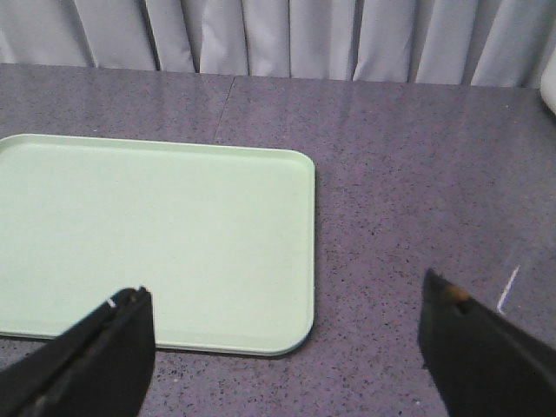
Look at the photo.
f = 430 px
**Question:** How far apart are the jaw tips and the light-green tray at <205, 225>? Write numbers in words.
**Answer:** Thirty-one centimetres

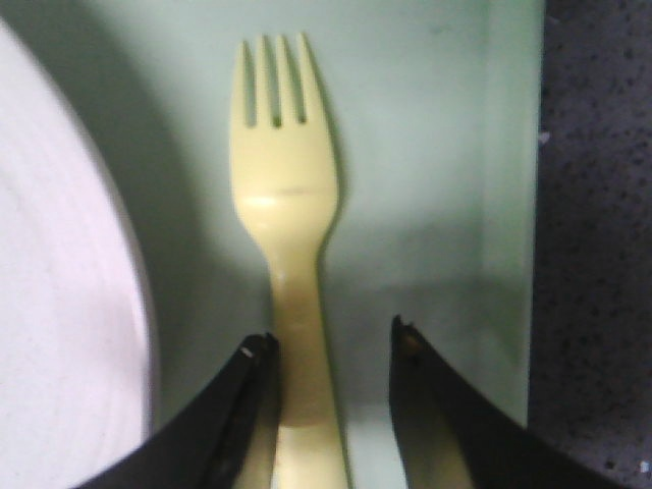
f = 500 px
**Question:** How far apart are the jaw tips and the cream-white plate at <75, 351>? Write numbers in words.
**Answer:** Eight centimetres

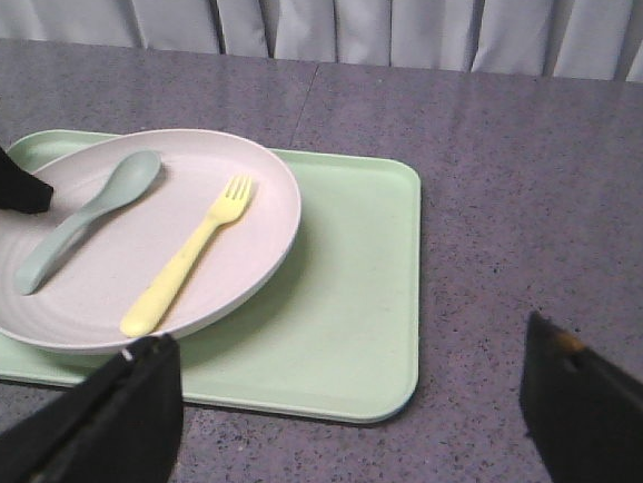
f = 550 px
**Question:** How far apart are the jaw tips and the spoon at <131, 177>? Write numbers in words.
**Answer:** Forty centimetres

